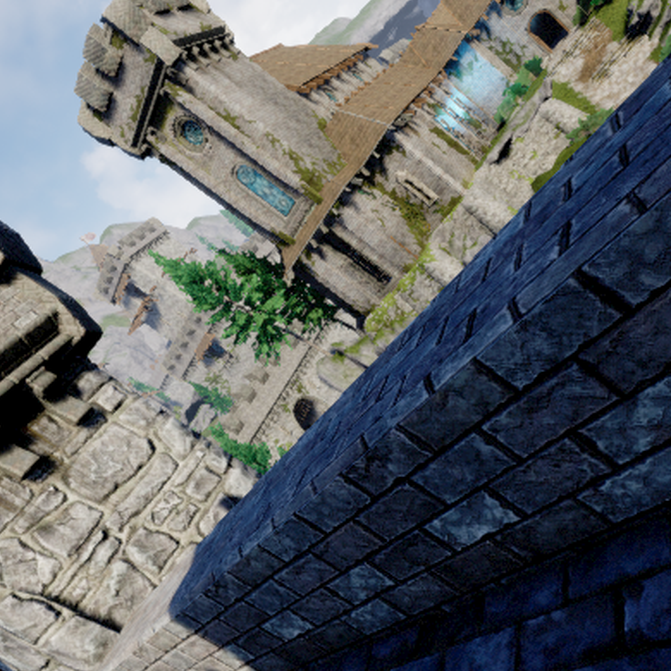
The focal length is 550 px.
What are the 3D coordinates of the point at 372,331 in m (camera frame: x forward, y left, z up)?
(34.49, -2.47, 0.22)

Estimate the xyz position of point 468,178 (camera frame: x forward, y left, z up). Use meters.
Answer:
(33.40, -8.24, 9.51)

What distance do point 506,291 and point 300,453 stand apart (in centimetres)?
203

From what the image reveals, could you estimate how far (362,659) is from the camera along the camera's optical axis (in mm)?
3317

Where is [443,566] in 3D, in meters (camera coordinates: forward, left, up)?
(2.64, -0.54, -1.15)

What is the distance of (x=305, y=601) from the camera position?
3.30m

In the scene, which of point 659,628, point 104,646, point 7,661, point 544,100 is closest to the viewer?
point 659,628

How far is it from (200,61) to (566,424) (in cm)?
3389

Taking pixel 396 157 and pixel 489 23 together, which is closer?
pixel 396 157

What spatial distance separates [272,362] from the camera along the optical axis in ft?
197

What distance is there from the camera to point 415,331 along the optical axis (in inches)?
110

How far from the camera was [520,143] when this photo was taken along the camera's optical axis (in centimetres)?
3426

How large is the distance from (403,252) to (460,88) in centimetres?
1878

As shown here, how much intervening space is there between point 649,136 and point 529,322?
0.65 metres

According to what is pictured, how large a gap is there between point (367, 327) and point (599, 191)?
33.0 metres

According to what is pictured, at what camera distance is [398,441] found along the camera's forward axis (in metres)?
2.23

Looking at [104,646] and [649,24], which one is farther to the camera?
[649,24]

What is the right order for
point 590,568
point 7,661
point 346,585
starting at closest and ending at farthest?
point 590,568 → point 346,585 → point 7,661

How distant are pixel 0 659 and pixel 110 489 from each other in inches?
97.0

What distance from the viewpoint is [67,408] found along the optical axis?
7967 mm

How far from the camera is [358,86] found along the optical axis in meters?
38.1

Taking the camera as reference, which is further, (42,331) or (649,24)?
(649,24)

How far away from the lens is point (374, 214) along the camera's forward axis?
102ft
